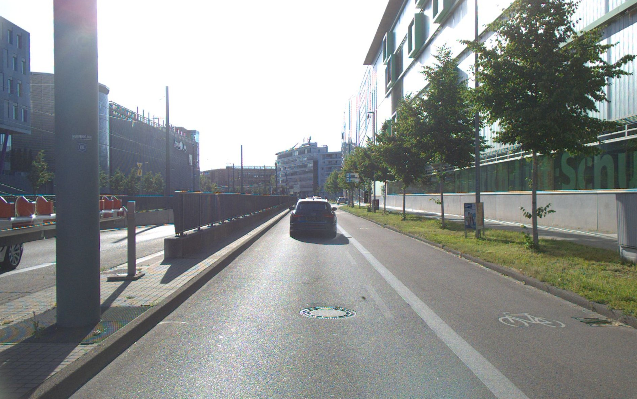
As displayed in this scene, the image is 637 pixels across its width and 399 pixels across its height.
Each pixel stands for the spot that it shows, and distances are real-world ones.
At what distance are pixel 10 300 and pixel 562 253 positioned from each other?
37.4 feet

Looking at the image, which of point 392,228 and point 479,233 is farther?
point 392,228

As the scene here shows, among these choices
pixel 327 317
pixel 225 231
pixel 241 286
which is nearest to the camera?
pixel 327 317

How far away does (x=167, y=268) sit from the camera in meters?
10.5

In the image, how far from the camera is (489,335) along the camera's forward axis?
6150mm

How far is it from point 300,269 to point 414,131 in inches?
507

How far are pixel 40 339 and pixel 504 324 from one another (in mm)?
5200

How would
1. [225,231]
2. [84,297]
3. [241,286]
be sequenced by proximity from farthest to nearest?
1. [225,231]
2. [241,286]
3. [84,297]

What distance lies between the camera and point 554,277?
9584 millimetres

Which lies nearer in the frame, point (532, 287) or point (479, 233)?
point (532, 287)

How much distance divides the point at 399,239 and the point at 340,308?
1206 cm

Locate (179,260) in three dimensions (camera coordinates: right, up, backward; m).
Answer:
(-3.02, -1.25, -11.88)

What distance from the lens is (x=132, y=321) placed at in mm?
6211

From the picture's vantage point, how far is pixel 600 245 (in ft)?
46.9

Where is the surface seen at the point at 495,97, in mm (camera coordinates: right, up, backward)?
(4526, 2474, -13940)

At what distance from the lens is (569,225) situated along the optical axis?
21.9 m

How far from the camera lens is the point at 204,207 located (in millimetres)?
15703

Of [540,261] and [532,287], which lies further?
[540,261]

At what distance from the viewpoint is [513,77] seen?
14168mm

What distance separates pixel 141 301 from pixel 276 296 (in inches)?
84.5

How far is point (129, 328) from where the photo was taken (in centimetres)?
588

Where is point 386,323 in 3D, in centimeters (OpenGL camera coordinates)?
(83, -144, -670)

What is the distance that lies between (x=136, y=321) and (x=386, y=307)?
11.2 feet
